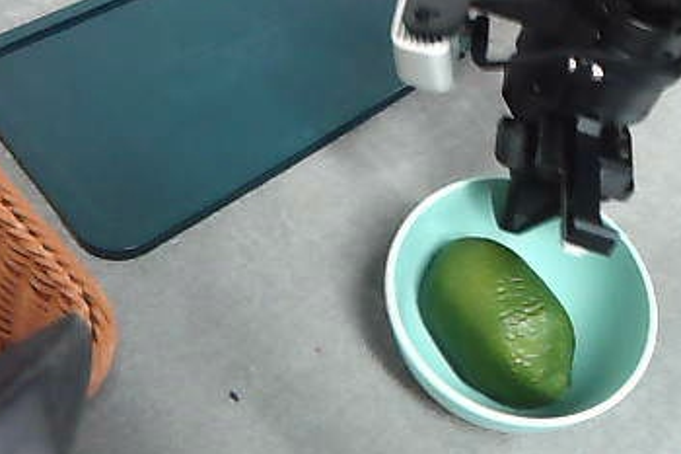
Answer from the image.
Is the light teal bowl seen at (x=606, y=295) more or less of a hazard to an arm working on the right side of the view than to one on the left?
=> more
Measuring sideways from the dark tray seen at (x=156, y=100), which edge of the frame, right or left, could a ruler reach in the shortest distance?
=> left
